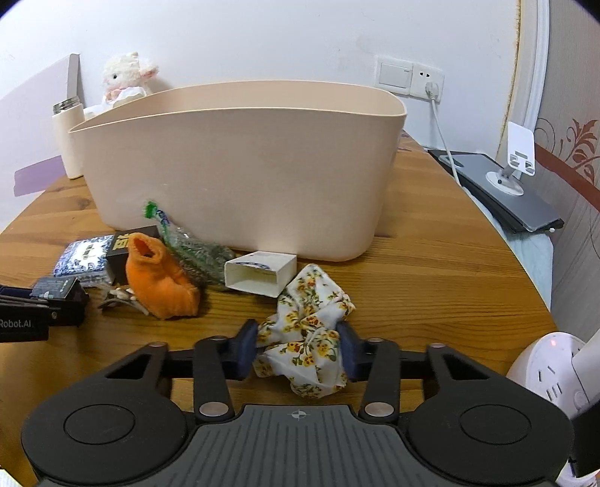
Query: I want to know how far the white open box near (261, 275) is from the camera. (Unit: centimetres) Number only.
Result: 16.4
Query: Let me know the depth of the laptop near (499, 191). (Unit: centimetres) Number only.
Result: 44.9
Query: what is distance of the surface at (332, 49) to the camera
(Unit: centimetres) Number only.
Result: 49.0
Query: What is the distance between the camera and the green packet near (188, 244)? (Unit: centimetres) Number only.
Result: 17.0
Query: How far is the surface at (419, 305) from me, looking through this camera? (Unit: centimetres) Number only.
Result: 19.0
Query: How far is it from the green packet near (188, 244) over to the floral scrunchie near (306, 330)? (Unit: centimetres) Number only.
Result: 9.5
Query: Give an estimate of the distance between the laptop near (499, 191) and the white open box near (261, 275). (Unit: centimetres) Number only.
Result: 53.9
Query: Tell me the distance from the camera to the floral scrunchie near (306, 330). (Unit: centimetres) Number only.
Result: 13.1
